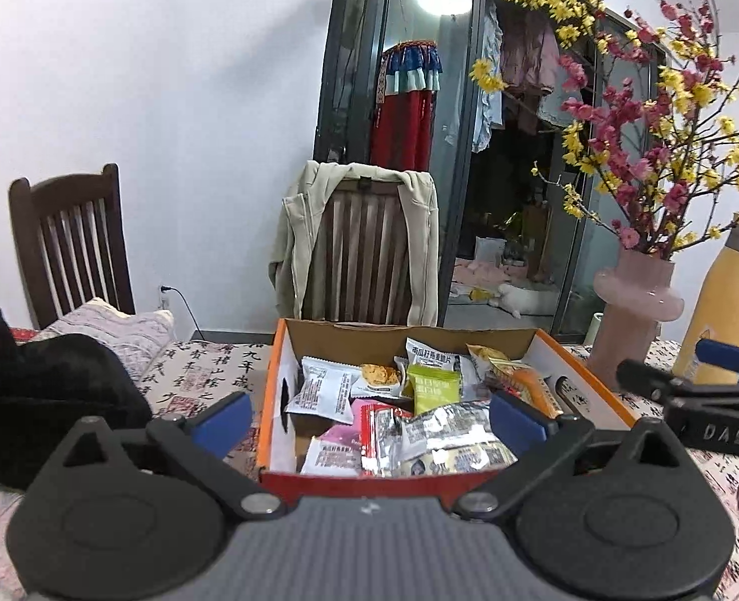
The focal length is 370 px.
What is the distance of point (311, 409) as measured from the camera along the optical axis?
0.33 metres

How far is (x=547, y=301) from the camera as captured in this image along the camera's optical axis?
2.68 m

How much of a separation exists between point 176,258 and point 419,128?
43.66 inches

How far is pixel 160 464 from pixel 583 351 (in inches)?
24.88

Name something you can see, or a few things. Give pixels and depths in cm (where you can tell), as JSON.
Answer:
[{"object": "orange-edged cardboard box", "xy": [273, 396], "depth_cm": 27.5}, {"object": "yellow bottle", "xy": [728, 306]}, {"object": "tablecloth", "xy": [202, 371], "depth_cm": 40.4}, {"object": "pink vase", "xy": [633, 311], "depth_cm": 39.7}]

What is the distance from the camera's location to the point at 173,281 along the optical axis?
4.604 ft

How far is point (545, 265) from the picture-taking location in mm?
3324

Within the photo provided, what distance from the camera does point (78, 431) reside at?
0.07m

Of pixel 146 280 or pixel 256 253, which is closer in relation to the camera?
pixel 146 280

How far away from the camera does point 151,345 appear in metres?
0.41

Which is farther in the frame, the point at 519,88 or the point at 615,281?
the point at 519,88

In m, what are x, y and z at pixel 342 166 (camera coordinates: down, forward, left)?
(-0.419, 1.124, 0.084)

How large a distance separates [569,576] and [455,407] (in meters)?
0.27

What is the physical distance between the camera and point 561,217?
3.12 metres

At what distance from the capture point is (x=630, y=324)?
416mm

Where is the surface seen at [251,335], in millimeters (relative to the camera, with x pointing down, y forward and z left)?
(168, 1768, 579)

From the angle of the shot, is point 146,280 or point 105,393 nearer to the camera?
point 105,393

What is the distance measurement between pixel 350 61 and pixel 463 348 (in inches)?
64.81
